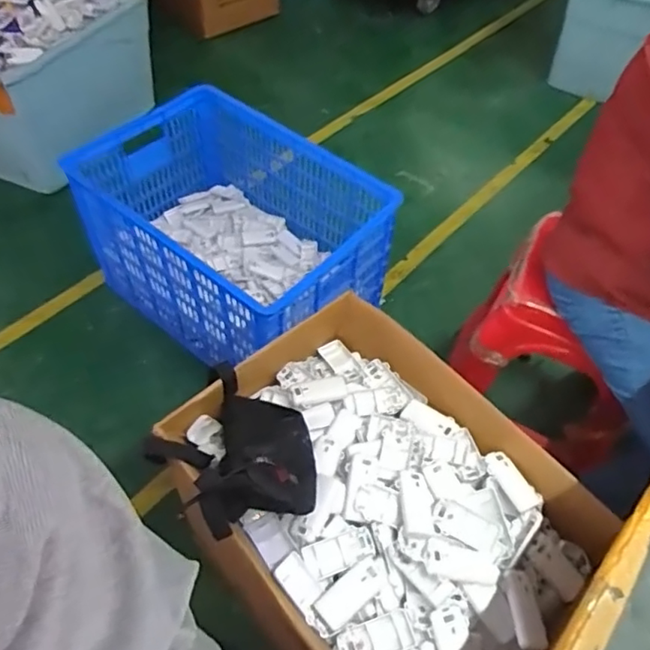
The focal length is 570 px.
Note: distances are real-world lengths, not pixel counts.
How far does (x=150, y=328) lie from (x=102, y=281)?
18.2cm

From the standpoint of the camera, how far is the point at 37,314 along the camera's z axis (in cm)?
142.7

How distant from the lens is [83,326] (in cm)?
143.3

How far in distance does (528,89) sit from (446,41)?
37.3cm

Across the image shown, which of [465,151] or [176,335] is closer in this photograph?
[176,335]

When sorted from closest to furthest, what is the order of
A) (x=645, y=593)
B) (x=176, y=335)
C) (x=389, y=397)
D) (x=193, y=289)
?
(x=645, y=593) < (x=389, y=397) < (x=193, y=289) < (x=176, y=335)

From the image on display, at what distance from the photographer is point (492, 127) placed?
1.98 meters

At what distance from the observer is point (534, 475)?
0.83m

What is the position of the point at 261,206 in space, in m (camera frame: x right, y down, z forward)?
(-0.173, -0.322, 1.562)

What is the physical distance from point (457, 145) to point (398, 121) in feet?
0.71

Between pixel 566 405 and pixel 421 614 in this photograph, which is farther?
pixel 566 405

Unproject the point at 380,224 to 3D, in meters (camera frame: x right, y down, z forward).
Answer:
(0.117, -0.211, 1.201)

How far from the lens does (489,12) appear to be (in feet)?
7.82

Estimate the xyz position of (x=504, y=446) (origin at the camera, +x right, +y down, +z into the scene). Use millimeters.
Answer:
(267, 182, 856)

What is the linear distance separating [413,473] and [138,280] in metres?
0.88

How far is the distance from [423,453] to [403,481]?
69 mm

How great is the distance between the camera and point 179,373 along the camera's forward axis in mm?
1372

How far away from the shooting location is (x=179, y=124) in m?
1.38

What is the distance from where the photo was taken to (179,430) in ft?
2.73

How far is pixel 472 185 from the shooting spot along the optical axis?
1.88 metres

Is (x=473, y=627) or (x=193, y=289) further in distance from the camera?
(x=193, y=289)

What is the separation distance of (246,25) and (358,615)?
6.781 feet

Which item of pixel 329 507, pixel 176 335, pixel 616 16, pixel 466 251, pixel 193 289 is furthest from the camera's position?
pixel 616 16
